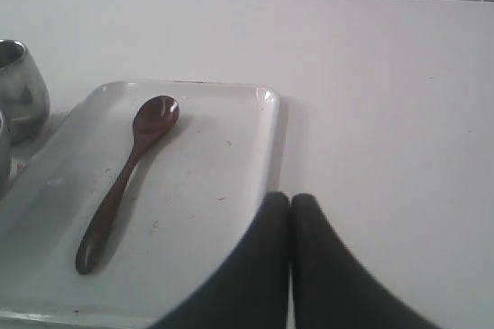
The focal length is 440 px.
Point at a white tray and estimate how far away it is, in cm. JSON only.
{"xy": [217, 190], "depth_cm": 36.2}
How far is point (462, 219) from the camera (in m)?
0.336
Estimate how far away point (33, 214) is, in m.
0.341
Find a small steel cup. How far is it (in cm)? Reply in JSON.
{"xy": [18, 90], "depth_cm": 39.6}
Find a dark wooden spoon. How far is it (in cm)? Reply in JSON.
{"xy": [127, 173], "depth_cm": 37.1}
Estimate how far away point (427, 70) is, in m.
0.526
